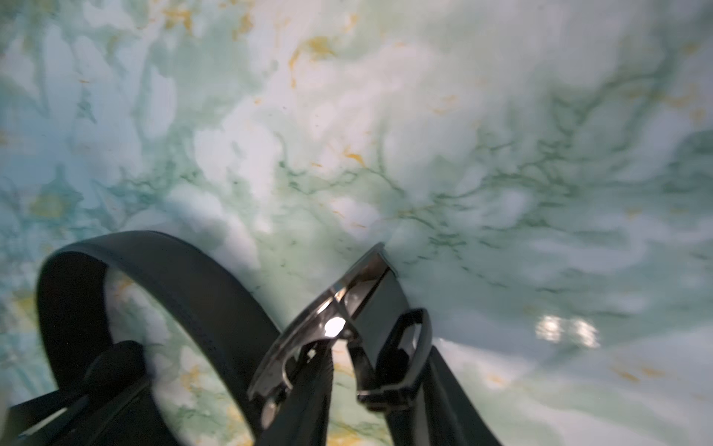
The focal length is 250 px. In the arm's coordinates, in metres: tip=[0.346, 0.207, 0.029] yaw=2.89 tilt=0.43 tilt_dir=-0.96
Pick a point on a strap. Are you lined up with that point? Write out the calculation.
Strap: pixel (201, 294)
Going straight down, the gripper lands at: (369, 361)
Offset right in the picture: about -0.087 m
Offset up in the picture: about 0.010 m
Picture right, in the arm's axes = (cos(yaw), sin(yaw)) = (cos(2.89), sin(2.89)) = (-0.969, 0.249)
Picture up, in the arm's axes = (-sin(yaw), cos(yaw)) = (-0.249, -0.969)
Move = offset right * picture right + offset up * picture up = -0.087 * (-0.969, 0.249) + 0.010 * (-0.249, -0.969) = (0.082, -0.031) m
Goal = tip + move = (0.346, 0.207) + (0.082, -0.031) = (0.428, 0.176) m
Length of the move = sqrt(0.082^2 + (-0.031)^2) = 0.088 m
Lined up (within 0.02 m)? 0.088 >= 0.02, so no
